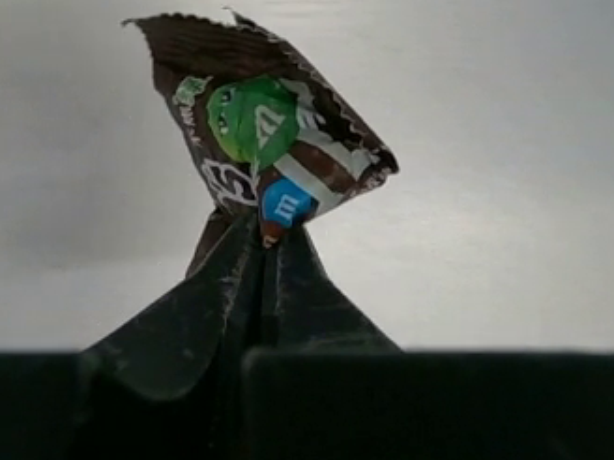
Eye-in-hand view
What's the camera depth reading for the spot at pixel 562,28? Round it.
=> 28 cm.
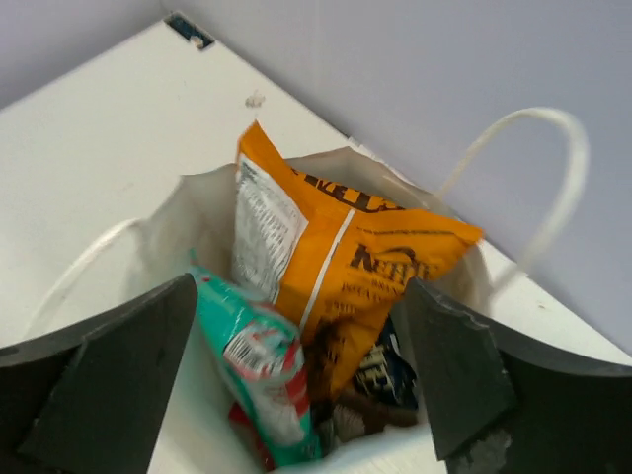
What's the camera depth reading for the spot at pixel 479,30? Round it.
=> 35 cm.
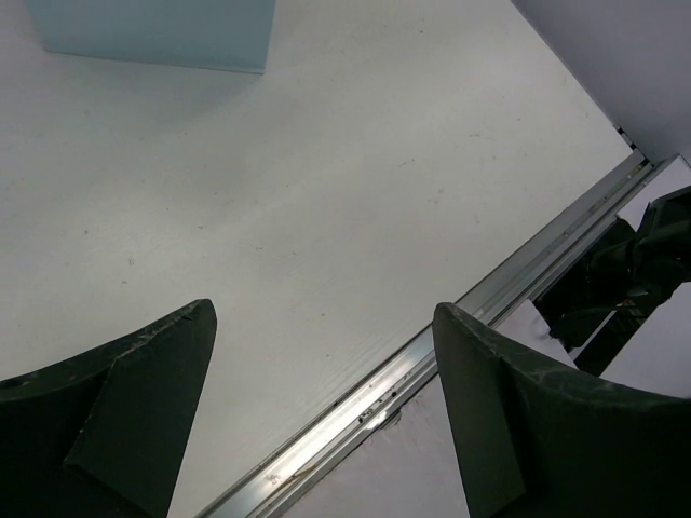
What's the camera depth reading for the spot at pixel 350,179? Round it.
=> 45 cm.
